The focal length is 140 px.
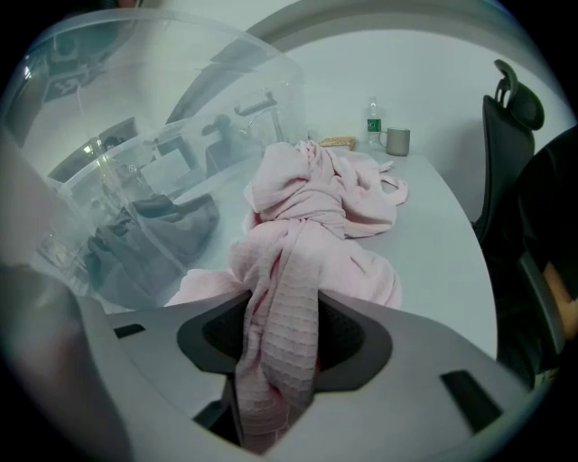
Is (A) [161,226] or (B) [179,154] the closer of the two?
(A) [161,226]

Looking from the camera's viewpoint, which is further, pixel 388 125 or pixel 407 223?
pixel 388 125

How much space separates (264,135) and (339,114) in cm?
40.7

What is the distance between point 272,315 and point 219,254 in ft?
0.533

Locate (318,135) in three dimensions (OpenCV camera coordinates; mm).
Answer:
(193, -537, 693)

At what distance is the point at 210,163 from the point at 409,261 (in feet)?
2.170

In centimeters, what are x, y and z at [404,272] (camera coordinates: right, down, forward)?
(12.2, 4.5, 11.0)

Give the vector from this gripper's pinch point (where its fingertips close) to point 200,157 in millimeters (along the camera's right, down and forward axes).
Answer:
(-326, -330, 343)

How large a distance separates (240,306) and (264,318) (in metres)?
0.017

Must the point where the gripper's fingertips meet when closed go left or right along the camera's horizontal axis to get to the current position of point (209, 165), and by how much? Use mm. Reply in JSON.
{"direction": "left", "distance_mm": 308}

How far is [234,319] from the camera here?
6.8 cm

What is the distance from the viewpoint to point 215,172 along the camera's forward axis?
529 mm

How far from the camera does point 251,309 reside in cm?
7.9

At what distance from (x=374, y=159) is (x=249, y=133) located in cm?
53.2

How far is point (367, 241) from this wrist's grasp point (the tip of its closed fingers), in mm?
124

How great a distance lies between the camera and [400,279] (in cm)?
10.7

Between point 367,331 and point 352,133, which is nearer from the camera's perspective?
point 367,331

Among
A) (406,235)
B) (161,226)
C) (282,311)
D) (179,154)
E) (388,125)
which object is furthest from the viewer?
(388,125)

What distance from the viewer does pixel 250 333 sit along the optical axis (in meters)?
0.074

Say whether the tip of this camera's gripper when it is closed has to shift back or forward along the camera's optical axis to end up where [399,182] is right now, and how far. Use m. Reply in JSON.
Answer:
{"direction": "forward", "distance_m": 0.108}

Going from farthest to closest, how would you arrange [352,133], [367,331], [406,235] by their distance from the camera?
[352,133] > [406,235] > [367,331]

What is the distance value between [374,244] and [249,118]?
65.0cm

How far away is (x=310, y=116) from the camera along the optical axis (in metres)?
0.638

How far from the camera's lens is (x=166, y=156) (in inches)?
13.20

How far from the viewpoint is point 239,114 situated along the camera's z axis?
43.5cm

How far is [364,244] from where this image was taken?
152mm

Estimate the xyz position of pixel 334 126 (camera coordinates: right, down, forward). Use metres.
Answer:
(0.266, -0.547, 0.613)
